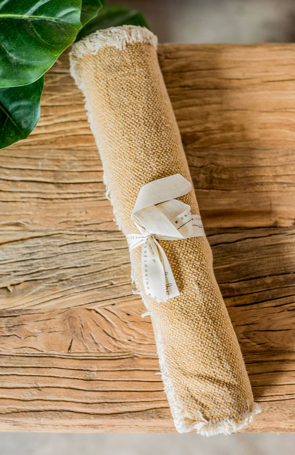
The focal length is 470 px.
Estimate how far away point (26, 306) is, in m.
0.46
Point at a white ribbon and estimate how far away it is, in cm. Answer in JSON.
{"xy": [161, 227], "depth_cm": 39.7}
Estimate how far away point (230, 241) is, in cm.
47.6
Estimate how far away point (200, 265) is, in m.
0.41
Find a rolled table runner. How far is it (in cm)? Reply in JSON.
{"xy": [156, 229], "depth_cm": 39.7}
